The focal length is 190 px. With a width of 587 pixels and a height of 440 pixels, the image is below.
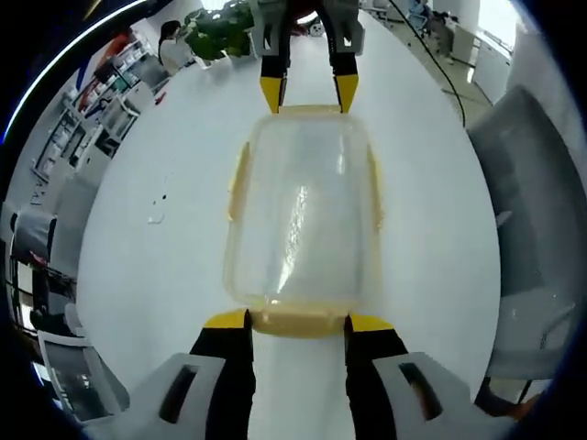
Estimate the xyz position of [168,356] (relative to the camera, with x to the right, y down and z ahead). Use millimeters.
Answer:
(-219, 227, 212)

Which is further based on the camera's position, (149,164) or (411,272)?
(149,164)

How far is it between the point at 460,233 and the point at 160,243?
18.93 inches

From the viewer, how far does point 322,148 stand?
207 millimetres

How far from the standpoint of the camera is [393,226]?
0.721ft

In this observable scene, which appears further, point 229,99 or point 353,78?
point 229,99

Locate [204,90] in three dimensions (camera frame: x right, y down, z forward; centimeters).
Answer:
(-30.8, -43.0, 47.6)

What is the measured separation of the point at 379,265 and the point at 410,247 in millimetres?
47

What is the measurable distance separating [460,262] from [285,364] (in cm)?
25.5

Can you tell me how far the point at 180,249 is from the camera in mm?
273

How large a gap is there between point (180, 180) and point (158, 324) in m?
0.28

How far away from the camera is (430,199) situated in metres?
0.22

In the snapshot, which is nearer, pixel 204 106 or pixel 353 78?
pixel 353 78

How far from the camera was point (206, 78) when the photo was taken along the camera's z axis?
52.3 cm

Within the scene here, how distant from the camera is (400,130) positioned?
26.7 centimetres

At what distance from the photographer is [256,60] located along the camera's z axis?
1.588 feet

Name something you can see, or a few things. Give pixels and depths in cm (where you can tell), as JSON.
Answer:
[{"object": "cable", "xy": [438, 65]}, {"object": "plant", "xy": [215, 32]}, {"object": "white table", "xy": [165, 275], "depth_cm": 26.3}, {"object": "clear plastic food container", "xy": [304, 211]}]

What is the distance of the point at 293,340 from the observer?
0.20 meters
